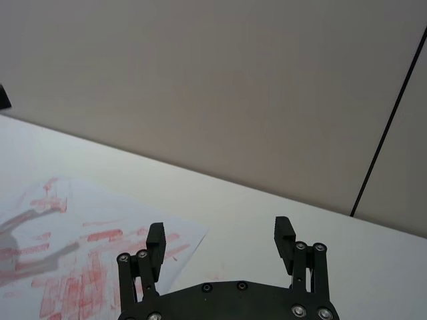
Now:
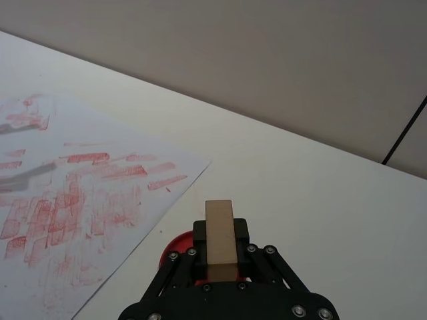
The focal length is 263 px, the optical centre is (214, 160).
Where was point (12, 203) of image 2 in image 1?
[45, 283]
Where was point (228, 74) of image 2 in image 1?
[215, 149]
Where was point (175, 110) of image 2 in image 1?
[173, 183]
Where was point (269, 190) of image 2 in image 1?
[258, 250]
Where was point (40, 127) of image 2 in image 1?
[60, 210]
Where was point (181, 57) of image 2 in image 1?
[175, 136]
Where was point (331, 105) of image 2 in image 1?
[302, 170]
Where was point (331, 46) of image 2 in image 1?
[295, 127]
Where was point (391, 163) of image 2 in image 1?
[358, 215]
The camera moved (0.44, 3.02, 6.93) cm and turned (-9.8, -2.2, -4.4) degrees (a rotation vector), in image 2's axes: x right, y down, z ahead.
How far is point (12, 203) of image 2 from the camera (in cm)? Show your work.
Same point in image 1: (45, 283)
Lens distortion: small
With the camera's turn undone = (45, 283) rotated by (9.8, 2.2, 4.4) degrees = (61, 218)
Disparity in x = 61 - 12 = 49 px
Pixels from centre = 61 - 214 = -153 px
Depth = (focal length * move right - pixels from centre * move ahead) / disparity = (263 * 0.44 - (-153) * 6.93) / 49 = (115.72 - (-1060.29)) / 49 = 1176.01 / 49 = 24.0 cm
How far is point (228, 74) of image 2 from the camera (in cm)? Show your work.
Same point in image 1: (215, 149)
Lens distortion: small
With the camera's turn undone = (215, 149) rotated by (9.8, 2.2, 4.4) degrees = (228, 104)
Disparity in y = 104 - 74 = 30 px
Pixels from centre = 104 - 160 = -56 px
Depth = (focal length * move down - pixels from centre * move ahead) / disparity = (263 * 3.02 - (-56) * 6.93) / 30 = (794.26 - (-388.08)) / 30 = 1182.34 / 30 = 39.4 cm
